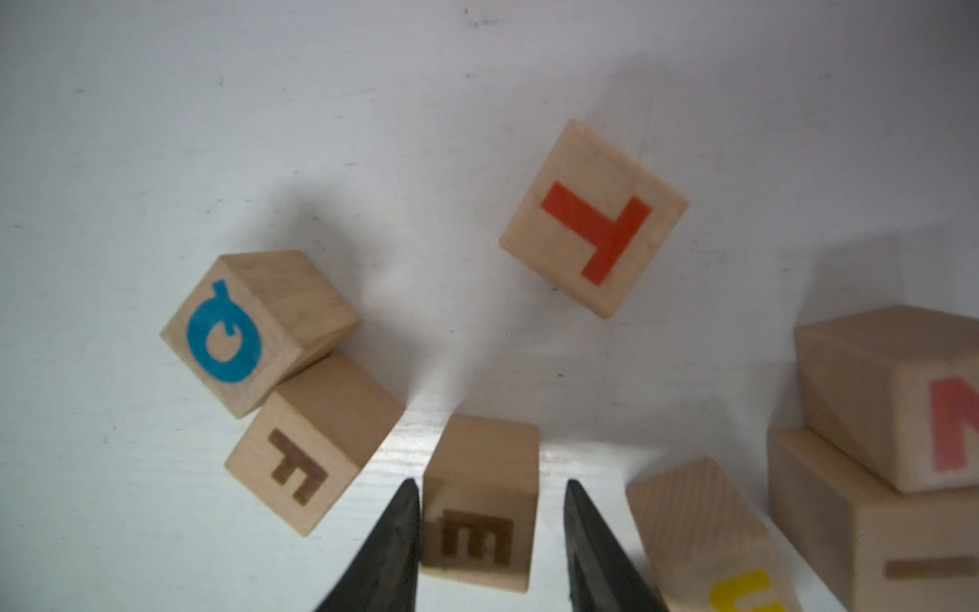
- Which of the wooden block at 593,222 or the light-wood letter block at 328,417 survives longer if the picture is cropped downward from its top?
- The light-wood letter block.
- In standard image coordinates, is the x value of the light-wood letter block at 328,417 greater than half the image width?
- No.
- After rotating the image 180 degrees, does the wooden block at 593,222 appear to the left of the light-wood letter block at 328,417?
- Yes.
